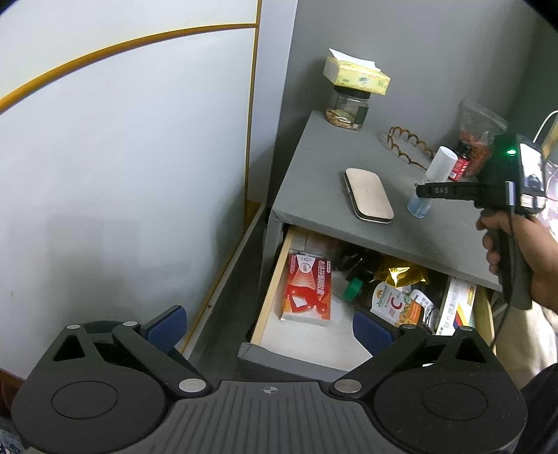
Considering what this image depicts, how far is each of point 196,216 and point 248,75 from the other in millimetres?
276

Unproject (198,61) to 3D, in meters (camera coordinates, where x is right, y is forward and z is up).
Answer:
(-0.090, 0.258, 0.227)

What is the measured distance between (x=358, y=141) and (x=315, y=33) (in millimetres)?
305

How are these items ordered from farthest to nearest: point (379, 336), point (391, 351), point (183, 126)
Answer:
point (183, 126) > point (379, 336) > point (391, 351)

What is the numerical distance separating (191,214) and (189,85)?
0.677 feet

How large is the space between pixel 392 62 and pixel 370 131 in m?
0.203

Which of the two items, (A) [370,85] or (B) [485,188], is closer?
(B) [485,188]

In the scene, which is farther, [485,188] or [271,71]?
[271,71]

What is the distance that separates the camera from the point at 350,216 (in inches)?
13.21

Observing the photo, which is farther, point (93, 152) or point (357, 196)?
point (357, 196)

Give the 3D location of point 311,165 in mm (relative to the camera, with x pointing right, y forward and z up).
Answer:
(66, 408, 128)

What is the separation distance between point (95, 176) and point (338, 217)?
282mm

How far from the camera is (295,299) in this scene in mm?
379

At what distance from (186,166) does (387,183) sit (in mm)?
324

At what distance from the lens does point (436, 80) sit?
468 millimetres

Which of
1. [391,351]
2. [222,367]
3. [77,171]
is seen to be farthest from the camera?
[222,367]

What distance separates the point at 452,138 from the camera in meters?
0.560

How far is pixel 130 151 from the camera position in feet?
0.739

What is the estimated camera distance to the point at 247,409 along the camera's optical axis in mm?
50

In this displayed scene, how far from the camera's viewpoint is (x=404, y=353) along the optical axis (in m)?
0.071

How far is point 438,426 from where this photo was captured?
37 millimetres

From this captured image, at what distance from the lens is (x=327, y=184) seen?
377 millimetres

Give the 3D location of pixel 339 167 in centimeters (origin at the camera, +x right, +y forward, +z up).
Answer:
(11.5, 42.0, 13.0)
